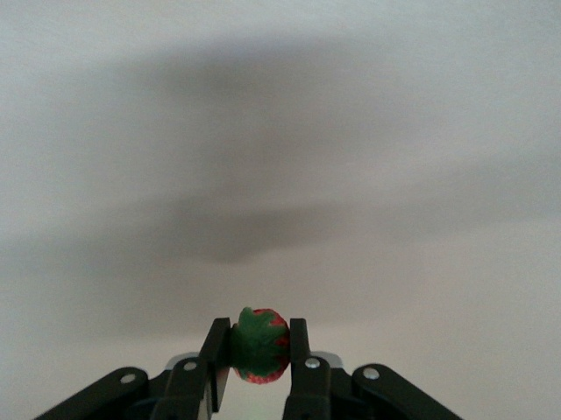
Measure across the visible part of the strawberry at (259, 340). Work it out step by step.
Actual size ≈ 3.3 cm
Endpoints: (259, 309), (259, 383)
Size in pixels = 383 − 309 = 74 px
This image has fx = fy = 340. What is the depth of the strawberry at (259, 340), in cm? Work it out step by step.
Distance from the camera = focal length × actual size ÷ size in pixels = 340 × 3.3 ÷ 74 = 15.2 cm
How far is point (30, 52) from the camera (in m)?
0.211
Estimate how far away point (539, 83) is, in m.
0.204
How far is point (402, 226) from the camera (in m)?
0.258
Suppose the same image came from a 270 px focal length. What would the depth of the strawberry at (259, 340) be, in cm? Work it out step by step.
Distance from the camera = focal length × actual size ÷ size in pixels = 270 × 3.3 ÷ 74 = 12.0 cm
